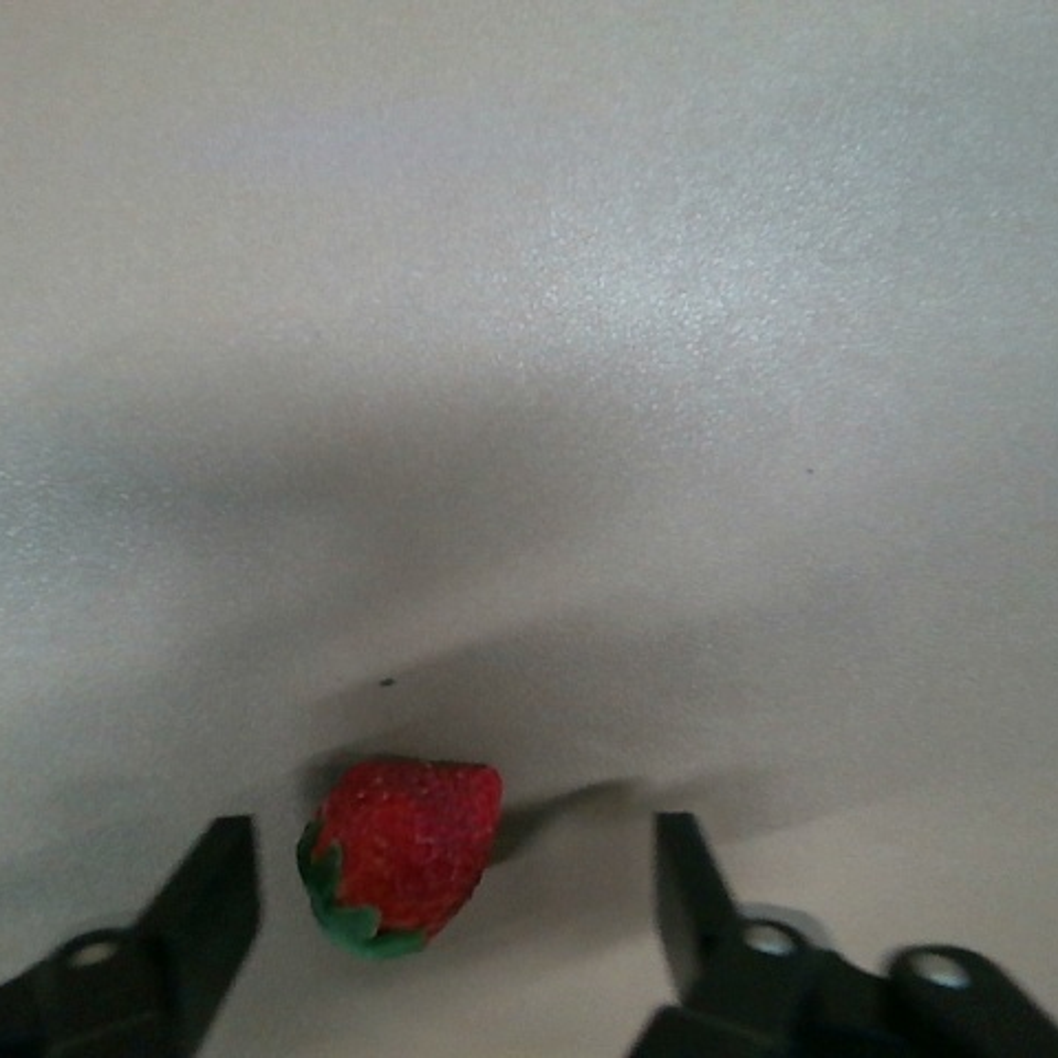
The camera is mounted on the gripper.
How about the strawberry at [397, 847], does it exceed 0.019 meters across?
Yes.
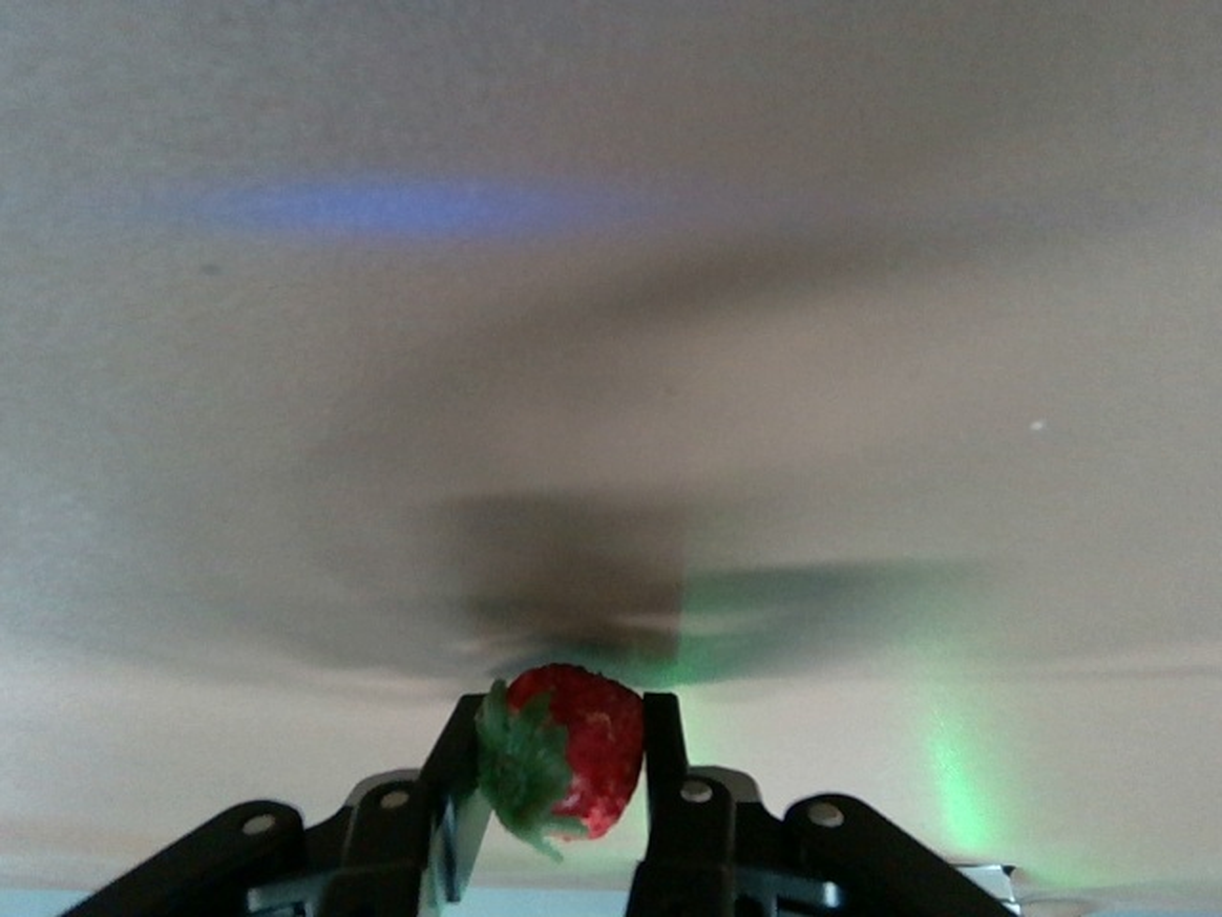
How about the red strawberry at [562, 734], does it exceed 0.05 meters across?
No.
